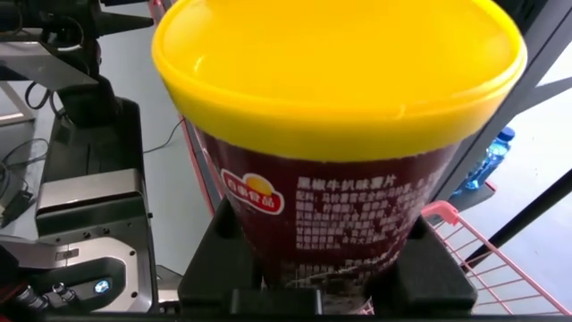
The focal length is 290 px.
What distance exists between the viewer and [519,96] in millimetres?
392

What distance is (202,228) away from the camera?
1.158m

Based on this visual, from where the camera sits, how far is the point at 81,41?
17.46 inches

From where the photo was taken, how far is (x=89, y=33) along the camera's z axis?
445 mm

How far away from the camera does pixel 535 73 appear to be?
35.6cm

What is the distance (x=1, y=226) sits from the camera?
1.138 m

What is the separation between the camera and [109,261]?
0.388m
